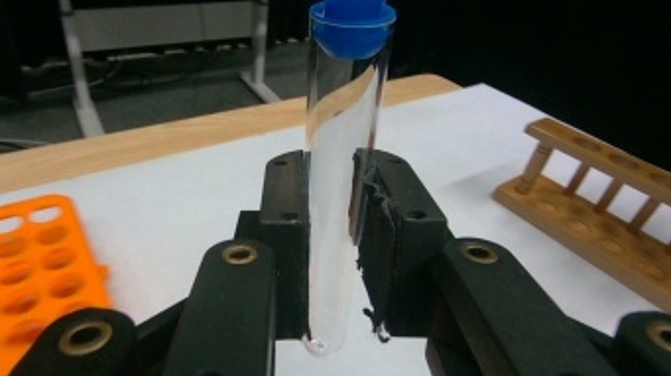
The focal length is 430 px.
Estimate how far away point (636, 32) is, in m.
0.877
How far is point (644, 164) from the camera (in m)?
0.338
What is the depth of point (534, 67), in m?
1.094
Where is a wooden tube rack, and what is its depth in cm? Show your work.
Pixel: (644, 262)
Edge pixels: (598, 266), (649, 164)
Apparent span = √((649 - 598)² + (266 - 164)²) = 114 px
Real span ≈ 9.1 cm
Depth = focal length × real span / apparent span = 430 × 9.1 / 114 = 34.3 cm
